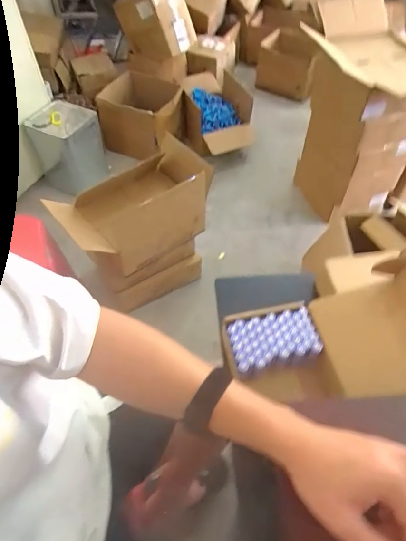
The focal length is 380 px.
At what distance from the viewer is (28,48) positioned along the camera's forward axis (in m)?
1.478

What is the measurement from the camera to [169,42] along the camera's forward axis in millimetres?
1804

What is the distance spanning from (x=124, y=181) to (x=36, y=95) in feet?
2.076

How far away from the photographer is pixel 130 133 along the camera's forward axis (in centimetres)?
171.4

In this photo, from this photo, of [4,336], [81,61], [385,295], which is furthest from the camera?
[81,61]

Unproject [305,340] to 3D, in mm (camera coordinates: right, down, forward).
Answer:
(146, 99, 531)

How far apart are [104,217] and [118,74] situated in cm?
103.6

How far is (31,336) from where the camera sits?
1.104 ft

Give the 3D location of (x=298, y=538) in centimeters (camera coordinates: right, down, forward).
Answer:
(11.4, 32.0, 44.8)

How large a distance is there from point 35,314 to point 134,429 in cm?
33.0

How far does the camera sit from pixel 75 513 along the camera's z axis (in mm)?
459

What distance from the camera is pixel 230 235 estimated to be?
1.599m

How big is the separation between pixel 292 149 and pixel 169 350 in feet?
6.743

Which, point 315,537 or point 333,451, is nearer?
point 333,451

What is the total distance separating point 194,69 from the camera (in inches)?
78.91

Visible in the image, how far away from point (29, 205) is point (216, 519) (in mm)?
1402

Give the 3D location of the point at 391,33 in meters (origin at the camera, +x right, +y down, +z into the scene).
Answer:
(0.672, -0.847, 1.341)

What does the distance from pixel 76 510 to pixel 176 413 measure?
0.219 m

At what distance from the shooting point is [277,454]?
13.49 inches

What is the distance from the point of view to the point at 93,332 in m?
0.380

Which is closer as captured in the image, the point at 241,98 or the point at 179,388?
the point at 179,388

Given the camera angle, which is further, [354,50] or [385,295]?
[354,50]

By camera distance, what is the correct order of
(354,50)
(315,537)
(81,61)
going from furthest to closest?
(81,61) > (354,50) > (315,537)
